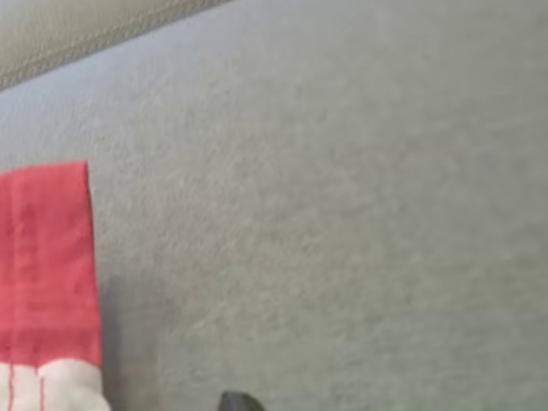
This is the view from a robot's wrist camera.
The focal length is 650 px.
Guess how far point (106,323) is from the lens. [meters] It's roughly 0.154 m from the lens.
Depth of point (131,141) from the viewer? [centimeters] The depth is 22.7 cm.
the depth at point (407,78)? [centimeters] The depth is 22.0 cm.
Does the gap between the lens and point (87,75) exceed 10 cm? yes
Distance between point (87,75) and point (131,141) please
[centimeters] That's roughly 8.8 cm.
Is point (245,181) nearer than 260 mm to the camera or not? yes
